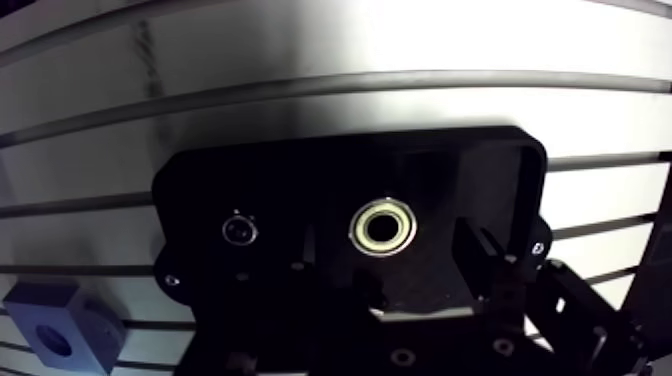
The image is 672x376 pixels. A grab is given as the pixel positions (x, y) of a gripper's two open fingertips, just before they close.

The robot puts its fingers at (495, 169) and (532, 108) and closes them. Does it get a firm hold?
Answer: Yes

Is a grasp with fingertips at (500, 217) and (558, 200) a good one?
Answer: Yes

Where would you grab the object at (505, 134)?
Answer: [[476, 173], [519, 101]]

